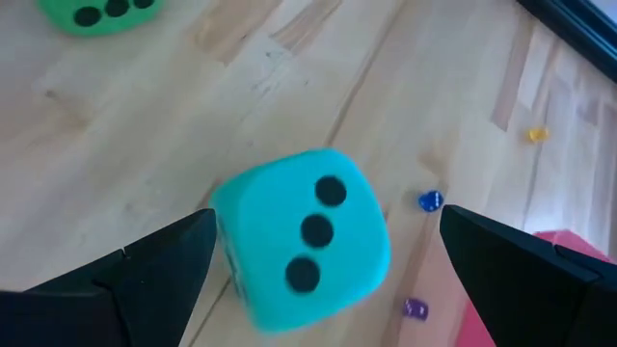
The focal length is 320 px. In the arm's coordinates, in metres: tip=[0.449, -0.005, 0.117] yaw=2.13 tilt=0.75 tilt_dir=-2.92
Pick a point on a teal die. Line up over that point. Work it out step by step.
Teal die: pixel (303, 231)
Going straight down, the gripper lands at: (302, 241)
Offset right in the image ≈ 0.000 m
Offset up in the image ≈ 0.004 m
Image right, in the arm's axes = (cos(yaw), sin(yaw)) = (cos(2.13), sin(2.13)) = (-0.531, 0.848)
Image up, in the arm's axes = (-sin(yaw), cos(yaw)) = (-0.848, -0.531)
Move = offset right × image right + offset up × image up = 0.000 × (-0.531, 0.848) + 0.004 × (-0.848, -0.531) = (-0.003, -0.002) m
New position = tip + move = (0.449, -0.005) + (-0.003, -0.002) = (0.446, -0.007) m
Distance to move = √((-0.003)² + (-0.002)²) = 0.004 m
Lined up to begin with (within 0.02 m)? 0.004 < 0.02, so yes
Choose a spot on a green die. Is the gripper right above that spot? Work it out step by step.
Green die: pixel (84, 17)
Going straight down, the gripper lands at: (302, 241)
Offset right in the image ≈ -0.131 m
Offset up in the image ≈ 0.136 m
Image right, in the arm's axes = (cos(yaw), sin(yaw)) = (cos(2.13), sin(2.13)) = (-0.531, 0.848)
Image up, in the arm's axes = (-sin(yaw), cos(yaw)) = (-0.848, -0.531)
Move = offset right × image right + offset up × image up = -0.131 × (-0.531, 0.848) + 0.136 × (-0.848, -0.531) = (-0.046, -0.183) m
New position = tip + move = (0.449, -0.005) + (-0.046, -0.183) = (0.403, -0.188) m
Distance to move = √((-0.046)² + (-0.183)²) = 0.189 m
Lined up (within 0.02 m)? 0.189 ≥ 0.02, so no
